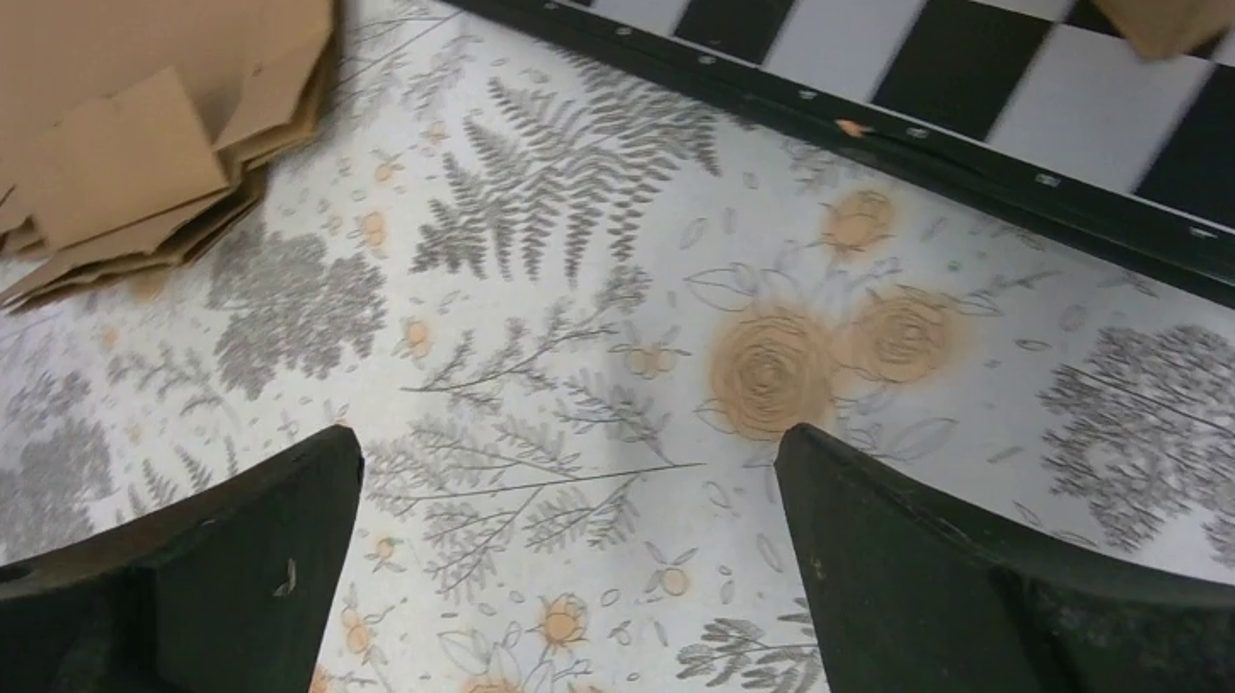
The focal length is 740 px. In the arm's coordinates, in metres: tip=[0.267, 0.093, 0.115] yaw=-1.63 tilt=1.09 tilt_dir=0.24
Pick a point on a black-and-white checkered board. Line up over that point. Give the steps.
Black-and-white checkered board: pixel (929, 26)
Where the gripper would land: (741, 444)
Offset right in the image ≈ 0.067 m
Offset up in the image ≈ 0.117 m
Image right, in the arm's axes = (cos(yaw), sin(yaw)) = (cos(-1.63), sin(-1.63)) = (-0.059, -0.998)
Image up, in the arm's axes = (-sin(yaw), cos(yaw)) = (0.998, -0.059)
Move = offset right * image right + offset up * image up = 0.067 * (-0.059, -0.998) + 0.117 * (0.998, -0.059) = (0.113, -0.074) m
Target = tip + move = (0.267, 0.093) + (0.113, -0.074) = (0.380, 0.019) m
Length of the move = sqrt(0.113^2 + (-0.074)^2) = 0.135 m
Lined up before the move (within 0.02 m)? 0.135 >= 0.02, so no
